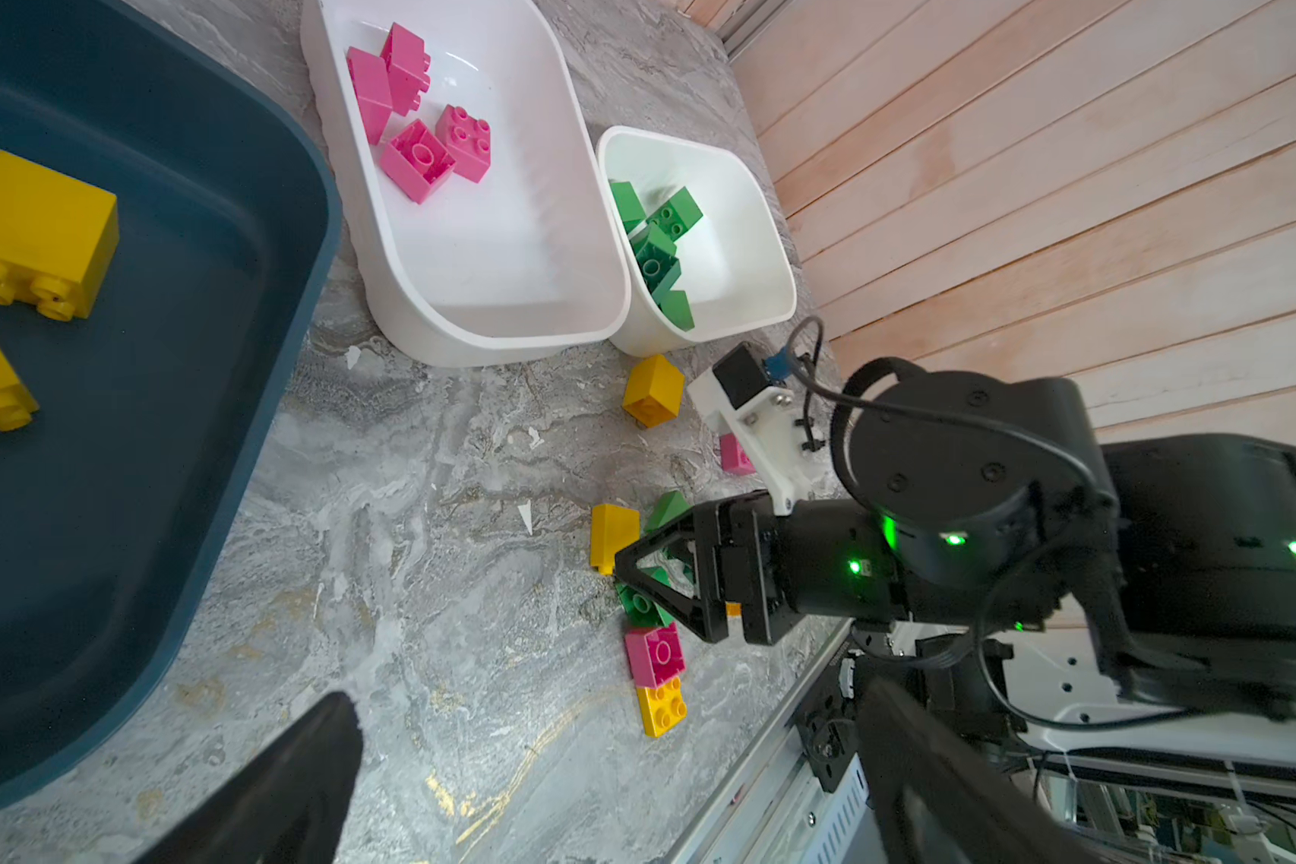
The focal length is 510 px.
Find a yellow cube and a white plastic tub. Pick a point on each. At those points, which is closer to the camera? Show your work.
Yellow cube: at (37, 235), depth ≈ 18.2 cm
White plastic tub: at (493, 270), depth ≈ 35.1 cm
Depths: 18.2 < 35.1
Closer to the camera: yellow cube
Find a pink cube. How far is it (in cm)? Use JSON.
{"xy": [463, 131], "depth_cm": 33.3}
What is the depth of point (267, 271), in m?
0.251
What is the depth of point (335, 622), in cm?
24.1
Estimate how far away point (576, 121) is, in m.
0.350
